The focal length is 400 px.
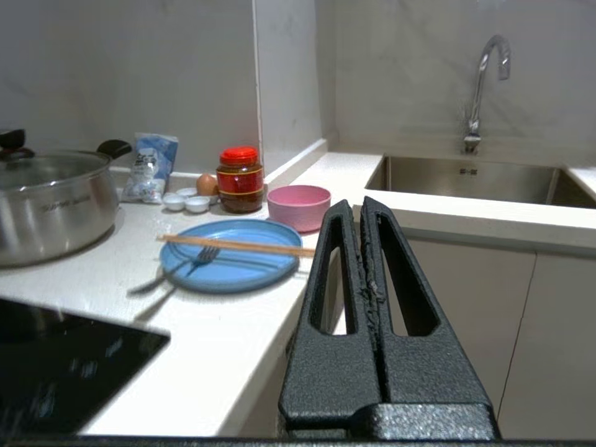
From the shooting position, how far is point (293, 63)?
93.0 cm

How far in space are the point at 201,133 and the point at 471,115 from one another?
83.1 cm

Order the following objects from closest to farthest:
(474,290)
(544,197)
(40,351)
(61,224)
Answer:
(40,351) → (61,224) → (474,290) → (544,197)

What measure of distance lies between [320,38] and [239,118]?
0.447 m

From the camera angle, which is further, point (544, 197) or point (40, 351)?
point (544, 197)

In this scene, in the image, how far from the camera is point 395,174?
4.178 ft

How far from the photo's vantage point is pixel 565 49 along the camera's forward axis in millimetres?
1082

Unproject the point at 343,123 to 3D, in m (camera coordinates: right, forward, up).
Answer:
(0.154, 1.377, 0.339)

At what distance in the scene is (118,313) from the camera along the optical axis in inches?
19.09

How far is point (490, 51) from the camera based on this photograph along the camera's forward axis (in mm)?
1139

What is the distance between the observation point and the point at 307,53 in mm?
1005

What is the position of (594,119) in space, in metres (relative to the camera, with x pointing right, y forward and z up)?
(0.854, 1.121, 0.300)

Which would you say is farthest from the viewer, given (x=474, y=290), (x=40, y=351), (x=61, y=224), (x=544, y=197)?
(x=544, y=197)

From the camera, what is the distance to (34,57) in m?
0.789

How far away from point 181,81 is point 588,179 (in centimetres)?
95.3

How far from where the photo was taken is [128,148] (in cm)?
75.0

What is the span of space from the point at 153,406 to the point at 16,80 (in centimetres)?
70.0

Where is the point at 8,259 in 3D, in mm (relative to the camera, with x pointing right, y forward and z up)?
(-396, 570, -49)

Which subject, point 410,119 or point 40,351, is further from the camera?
point 410,119

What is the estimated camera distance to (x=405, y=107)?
128.7 centimetres

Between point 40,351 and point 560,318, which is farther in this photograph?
point 560,318

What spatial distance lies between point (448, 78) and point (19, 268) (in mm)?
1171

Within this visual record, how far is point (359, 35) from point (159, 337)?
112.9 cm
